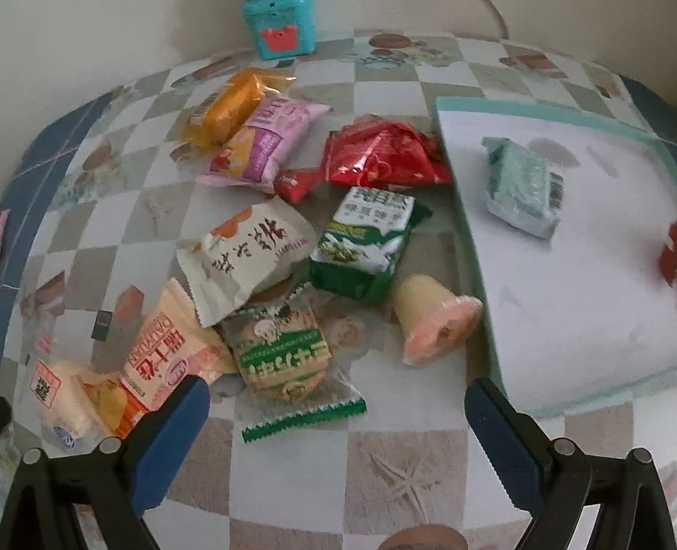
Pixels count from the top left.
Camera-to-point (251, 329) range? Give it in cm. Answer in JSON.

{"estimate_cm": 16.7}

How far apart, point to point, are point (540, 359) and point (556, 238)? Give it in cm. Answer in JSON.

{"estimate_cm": 9.0}

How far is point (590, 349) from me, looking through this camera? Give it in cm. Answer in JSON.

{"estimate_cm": 15.6}

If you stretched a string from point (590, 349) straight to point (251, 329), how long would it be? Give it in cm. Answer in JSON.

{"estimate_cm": 21.1}

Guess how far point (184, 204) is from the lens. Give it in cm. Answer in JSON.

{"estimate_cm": 23.8}

